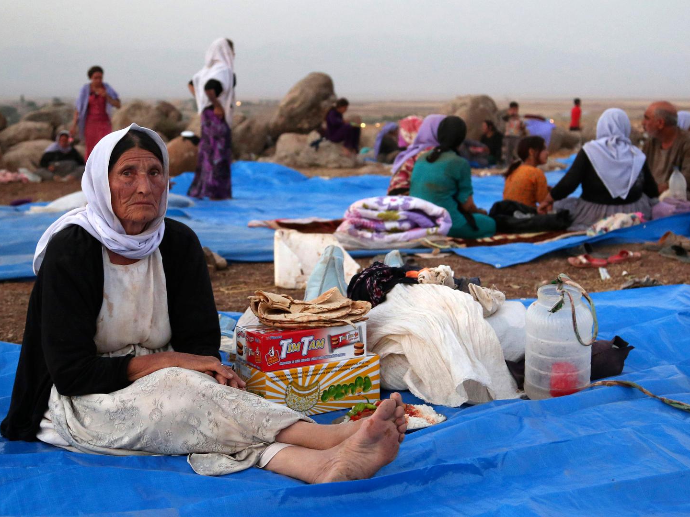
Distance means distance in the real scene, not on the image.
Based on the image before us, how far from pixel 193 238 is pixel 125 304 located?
0.34 metres

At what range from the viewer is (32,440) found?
8.63ft

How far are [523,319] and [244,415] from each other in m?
1.46

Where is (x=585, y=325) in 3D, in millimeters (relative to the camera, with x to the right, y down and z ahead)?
(930, 260, 2966)

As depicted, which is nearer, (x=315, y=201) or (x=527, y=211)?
(x=527, y=211)

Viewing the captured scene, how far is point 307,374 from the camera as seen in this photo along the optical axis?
2.93 metres

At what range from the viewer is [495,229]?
668 cm

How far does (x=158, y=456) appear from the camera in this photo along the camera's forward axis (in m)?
2.48

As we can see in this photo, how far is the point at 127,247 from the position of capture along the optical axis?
2.50 meters

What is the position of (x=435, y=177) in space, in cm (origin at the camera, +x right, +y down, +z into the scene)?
(76, -68, 647)

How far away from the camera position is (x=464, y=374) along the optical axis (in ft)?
9.47

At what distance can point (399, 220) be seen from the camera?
248 inches

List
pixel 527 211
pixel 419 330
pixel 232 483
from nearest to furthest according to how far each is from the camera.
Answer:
pixel 232 483
pixel 419 330
pixel 527 211

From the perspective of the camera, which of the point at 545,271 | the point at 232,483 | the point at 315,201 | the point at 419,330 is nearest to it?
the point at 232,483

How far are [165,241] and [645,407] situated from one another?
180cm

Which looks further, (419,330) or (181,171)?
(181,171)

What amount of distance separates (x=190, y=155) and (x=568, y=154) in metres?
9.48

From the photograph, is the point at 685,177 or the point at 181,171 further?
the point at 181,171

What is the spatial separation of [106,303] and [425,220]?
4.11 m

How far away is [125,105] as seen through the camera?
18.2m

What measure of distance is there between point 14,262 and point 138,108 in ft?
41.1

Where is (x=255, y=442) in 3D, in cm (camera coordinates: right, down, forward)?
(-28, 57, 240)

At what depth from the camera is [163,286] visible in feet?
8.63
